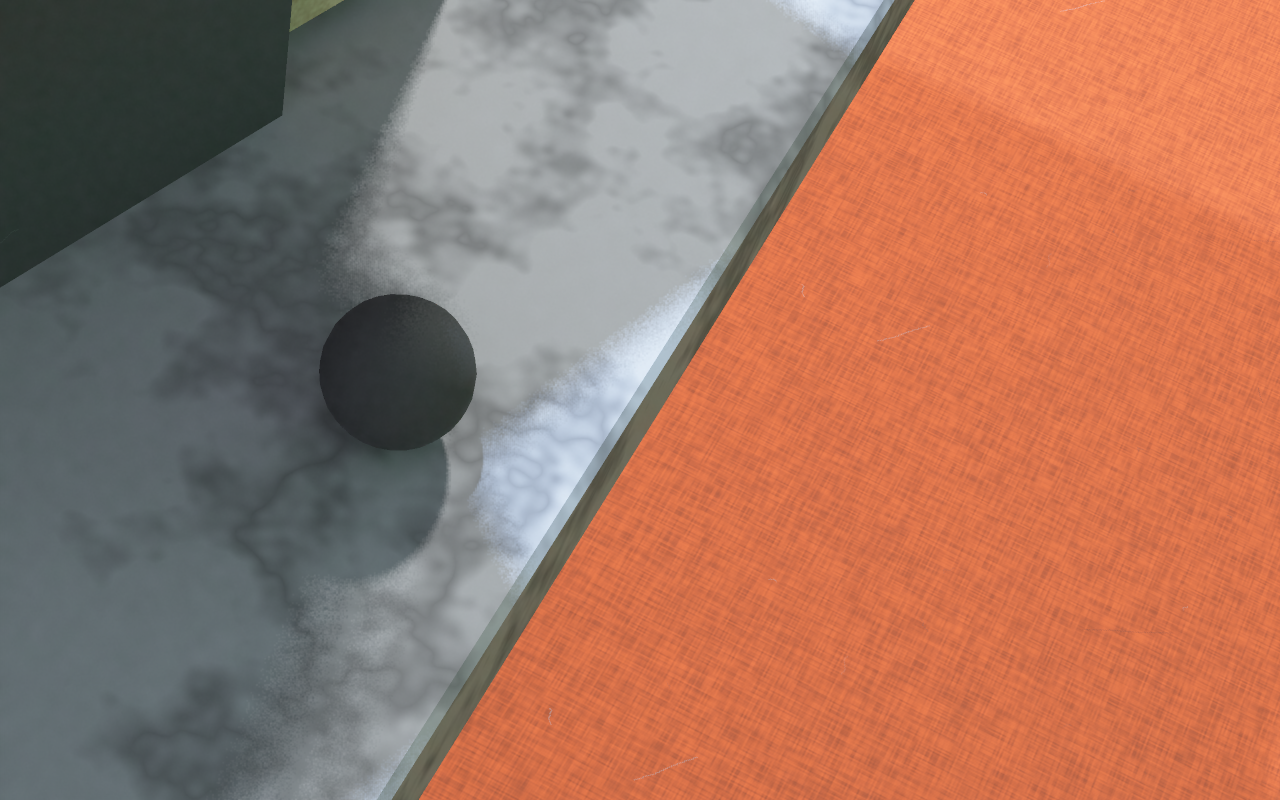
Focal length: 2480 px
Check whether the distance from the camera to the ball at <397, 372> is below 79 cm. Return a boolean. true
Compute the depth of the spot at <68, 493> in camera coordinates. Approximately 48.4 cm.
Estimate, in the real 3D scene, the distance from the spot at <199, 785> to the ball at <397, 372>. About 8.8 cm, straight-line.
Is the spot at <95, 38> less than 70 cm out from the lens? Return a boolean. true
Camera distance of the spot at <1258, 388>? 143.0 cm or so.
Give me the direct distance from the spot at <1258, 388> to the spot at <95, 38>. Approximately 105.8 cm.
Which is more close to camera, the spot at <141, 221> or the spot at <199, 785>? It looks like the spot at <199, 785> is nearer.
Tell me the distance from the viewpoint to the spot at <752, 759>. About 122.1 cm from the camera.
